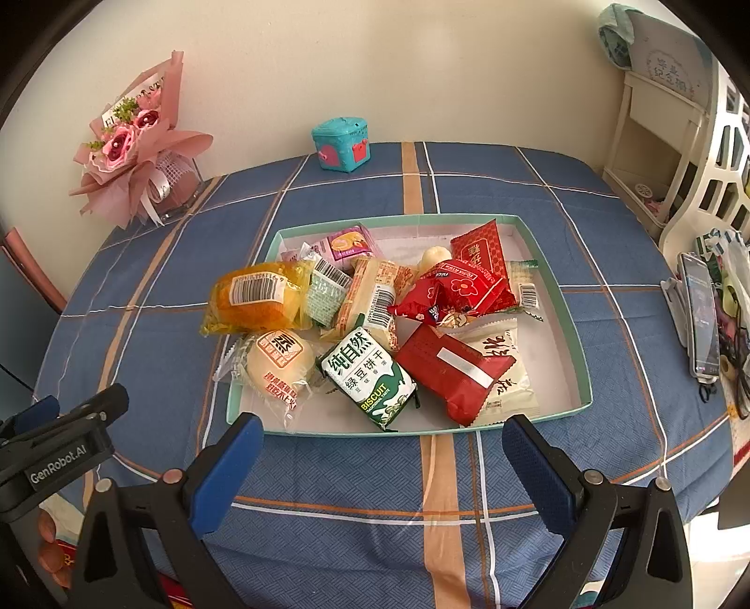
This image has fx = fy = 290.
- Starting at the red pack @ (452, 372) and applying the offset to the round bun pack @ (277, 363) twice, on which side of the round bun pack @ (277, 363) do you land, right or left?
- left
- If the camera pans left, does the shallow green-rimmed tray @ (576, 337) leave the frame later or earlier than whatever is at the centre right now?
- earlier
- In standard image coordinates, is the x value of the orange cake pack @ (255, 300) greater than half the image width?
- no
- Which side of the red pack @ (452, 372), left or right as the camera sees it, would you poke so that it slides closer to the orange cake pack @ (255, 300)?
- right
